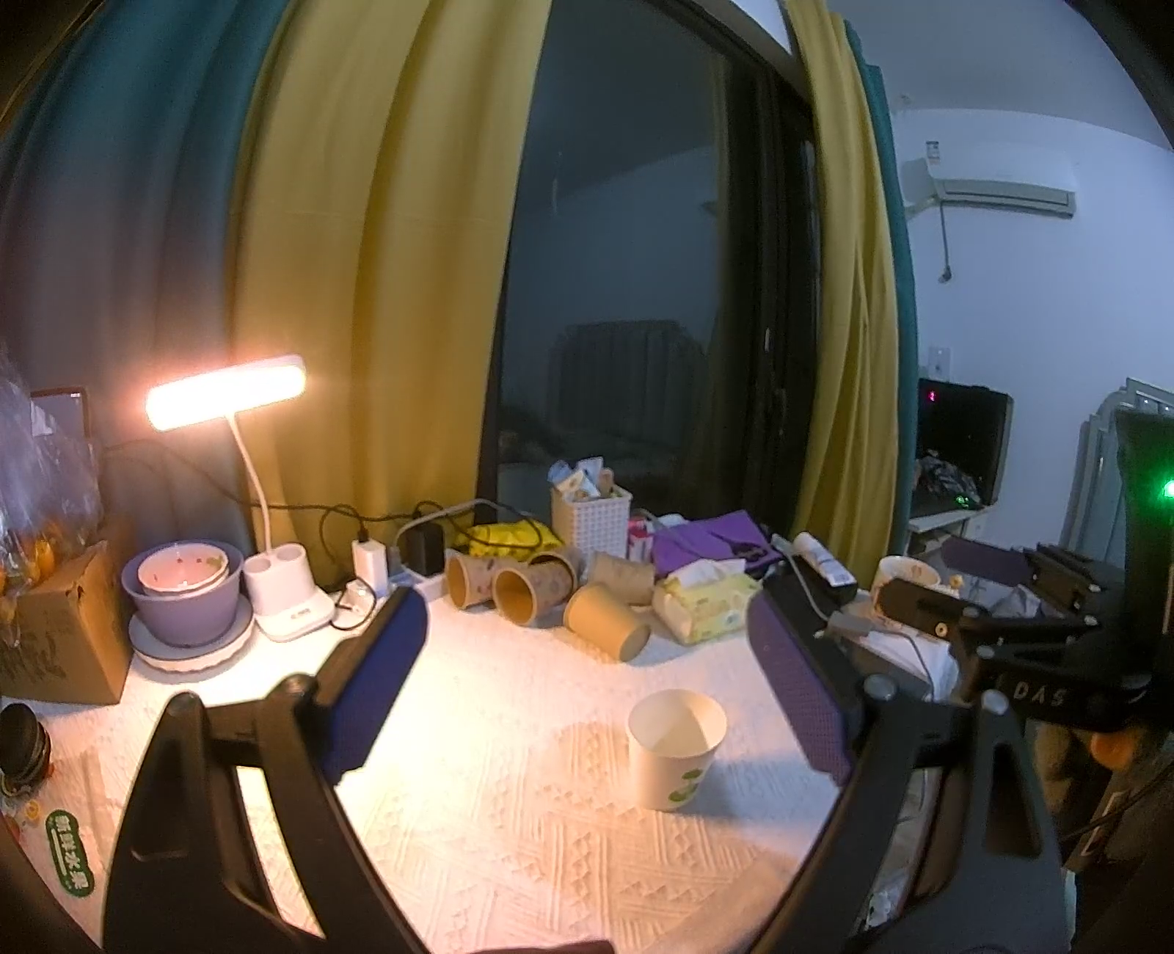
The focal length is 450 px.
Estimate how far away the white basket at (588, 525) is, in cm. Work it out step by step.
Physical span ≈ 11.5 cm
Opposite edges: (552, 524), (627, 522)
Apparent span = √((627 - 552)² + (524 - 522)²) = 75 px
Depth = focal length · physical span / apparent span = 450 · 11.5 / 75 = 69.0 cm
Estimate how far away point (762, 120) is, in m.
0.952
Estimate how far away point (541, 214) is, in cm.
73.6
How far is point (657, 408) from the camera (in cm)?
106.1
